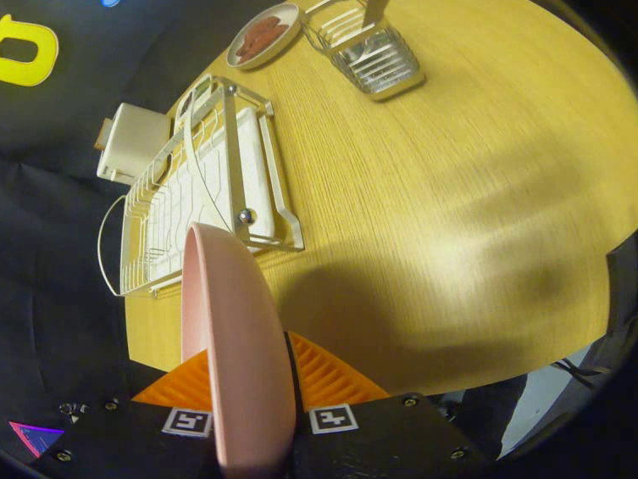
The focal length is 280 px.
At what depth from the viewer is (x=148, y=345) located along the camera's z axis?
1.554 feet

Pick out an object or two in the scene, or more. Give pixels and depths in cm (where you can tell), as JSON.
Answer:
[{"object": "white box", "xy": [131, 142], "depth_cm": 46.0}, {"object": "white wire dish rack", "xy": [203, 183]}, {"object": "dark-handled spoon", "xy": [377, 1]}, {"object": "wooden table", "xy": [474, 192], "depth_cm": 18.6}, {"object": "small wire basket", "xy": [368, 52]}, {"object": "pink plate", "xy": [237, 344], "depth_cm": 7.6}]

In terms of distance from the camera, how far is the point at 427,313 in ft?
0.641

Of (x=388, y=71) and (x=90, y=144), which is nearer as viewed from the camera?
(x=388, y=71)

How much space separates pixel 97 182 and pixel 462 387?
1.247 m

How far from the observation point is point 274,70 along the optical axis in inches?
14.17

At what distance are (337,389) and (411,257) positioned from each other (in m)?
0.147

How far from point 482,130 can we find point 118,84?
2.733 ft

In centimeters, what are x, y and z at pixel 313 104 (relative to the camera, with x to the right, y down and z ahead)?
(0.1, -18.5, 29.9)

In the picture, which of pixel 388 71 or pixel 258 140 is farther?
pixel 258 140

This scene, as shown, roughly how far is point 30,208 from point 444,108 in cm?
119.1

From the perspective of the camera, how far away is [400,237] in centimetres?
21.9

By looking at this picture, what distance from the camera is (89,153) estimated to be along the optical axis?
68.1 cm

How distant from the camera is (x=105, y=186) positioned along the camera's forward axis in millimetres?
850

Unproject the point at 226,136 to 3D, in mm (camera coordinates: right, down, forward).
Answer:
(-89, -119, 249)

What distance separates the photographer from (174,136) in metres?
0.356

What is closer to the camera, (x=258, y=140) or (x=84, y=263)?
(x=258, y=140)

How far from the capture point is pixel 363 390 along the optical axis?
8.6cm
